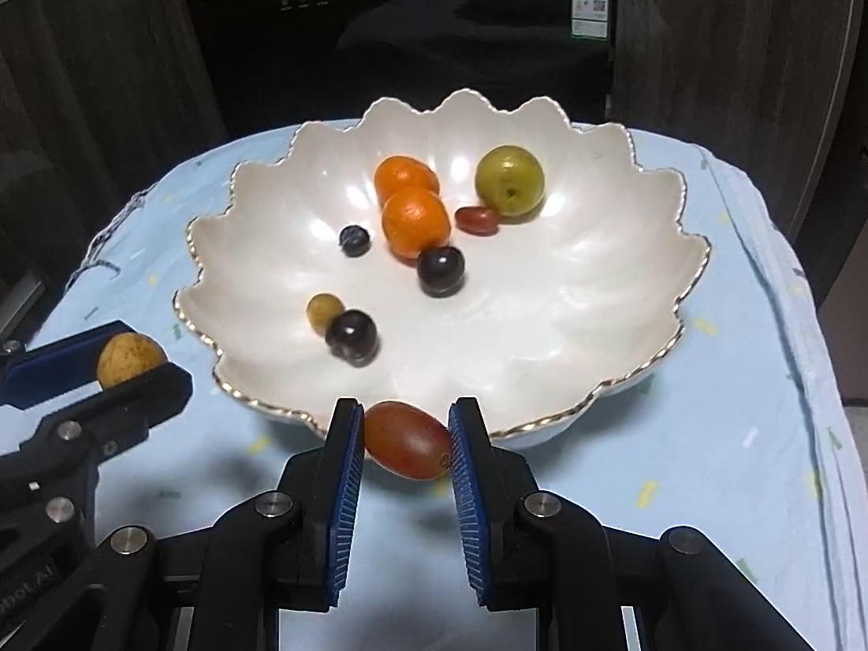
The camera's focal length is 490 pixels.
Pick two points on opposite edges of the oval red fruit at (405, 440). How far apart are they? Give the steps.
Physical size ≈ 1.8 cm
Edge pixels: (391, 470), (421, 410)
Size in the image = √((421 - 391)² + (470 - 410)²) = 67 px
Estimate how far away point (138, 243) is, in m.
0.382
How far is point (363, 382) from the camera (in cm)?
25.0
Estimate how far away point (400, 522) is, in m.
0.199
